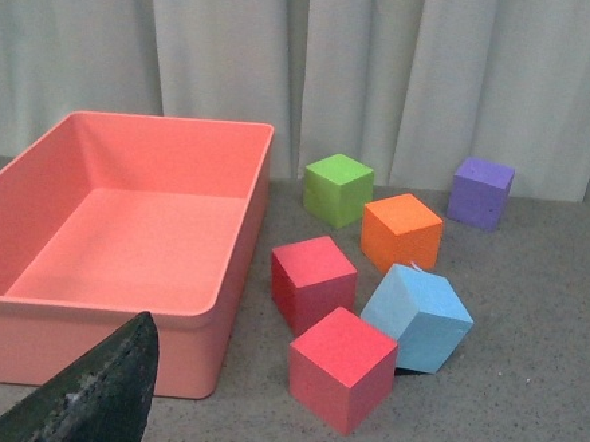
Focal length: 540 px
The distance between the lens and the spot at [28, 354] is 0.407 metres.
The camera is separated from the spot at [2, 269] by 0.519 metres.
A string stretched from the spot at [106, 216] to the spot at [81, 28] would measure 0.230 metres.
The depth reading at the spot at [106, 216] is 0.643 metres.
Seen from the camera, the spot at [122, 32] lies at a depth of 0.674 metres.
